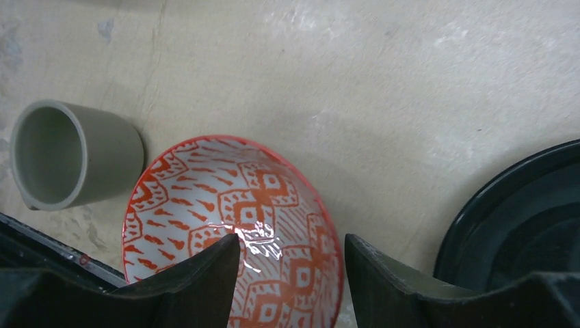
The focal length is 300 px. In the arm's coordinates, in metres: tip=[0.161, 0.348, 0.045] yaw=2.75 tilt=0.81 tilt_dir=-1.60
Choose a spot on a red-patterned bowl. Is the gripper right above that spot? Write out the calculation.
Red-patterned bowl: pixel (220, 188)
Spot straight below the gripper: (303, 232)
Offset right in the image ≈ -0.050 m
Offset up in the image ≈ 0.024 m
Image right, in the arm's axes = (cos(yaw), sin(yaw)) = (cos(2.75), sin(2.75)) = (-0.924, 0.382)
Image up, in the arm's axes = (-sin(yaw), cos(yaw)) = (-0.382, -0.924)
Move = offset right × image right + offset up × image up = -0.050 × (-0.924, 0.382) + 0.024 × (-0.382, -0.924) = (0.037, -0.041) m
Goal = tip + move = (0.161, 0.348) + (0.037, -0.041) = (0.198, 0.307) m
Length of the move = √(0.037² + (-0.041)²) = 0.055 m
Lined up (within 0.02 m)? 0.055 ≥ 0.02, so no
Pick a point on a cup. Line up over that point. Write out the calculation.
Cup: pixel (89, 169)
Spot straight below the gripper: (303, 232)
Offset right in the image ≈ -0.115 m
Offset up in the image ≈ 0.036 m
Image right, in the arm's axes = (cos(yaw), sin(yaw)) = (cos(2.75), sin(2.75)) = (-0.924, 0.382)
Image up, in the arm's axes = (-sin(yaw), cos(yaw)) = (-0.382, -0.924)
Move = offset right × image right + offset up × image up = -0.115 × (-0.924, 0.382) + 0.036 × (-0.382, -0.924) = (0.093, -0.077) m
Goal = tip + move = (0.161, 0.348) + (0.093, -0.077) = (0.254, 0.271) m
Length of the move = √(0.093² + (-0.077)²) = 0.121 m
Lined up already (within 0.02 m)? 0.121 ≥ 0.02, so no
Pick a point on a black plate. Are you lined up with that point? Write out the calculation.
Black plate: pixel (512, 237)
Spot straight below the gripper: (303, 232)
Offset right in the image ≈ 0.104 m
Offset up in the image ≈ 0.002 m
Image right, in the arm's axes = (cos(yaw), sin(yaw)) = (cos(2.75), sin(2.75)) = (-0.924, 0.382)
Image up, in the arm's axes = (-sin(yaw), cos(yaw)) = (-0.382, -0.924)
Move = offset right × image right + offset up × image up = 0.104 × (-0.924, 0.382) + 0.002 × (-0.382, -0.924) = (-0.097, 0.038) m
Goal = tip + move = (0.161, 0.348) + (-0.097, 0.038) = (0.064, 0.386) m
Length of the move = √((-0.097)² + 0.038²) = 0.104 m
Lined up (within 0.02 m)? 0.104 ≥ 0.02, so no
